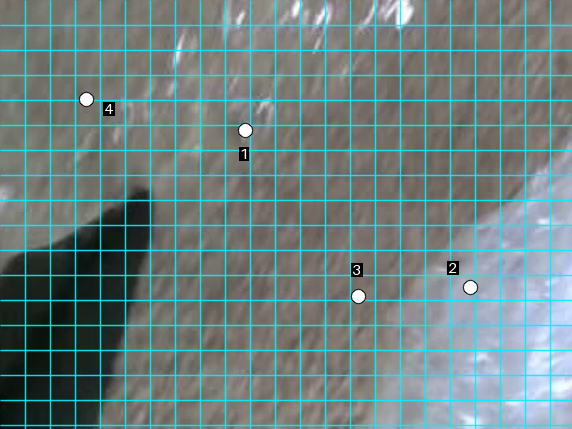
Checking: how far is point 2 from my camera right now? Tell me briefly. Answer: I'd estimate 15 centimeters.
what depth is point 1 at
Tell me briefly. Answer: About 13 centimeters.
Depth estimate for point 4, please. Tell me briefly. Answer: The depth is 12 centimeters.
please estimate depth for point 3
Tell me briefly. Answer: The camera is 14 centimeters from point 3.
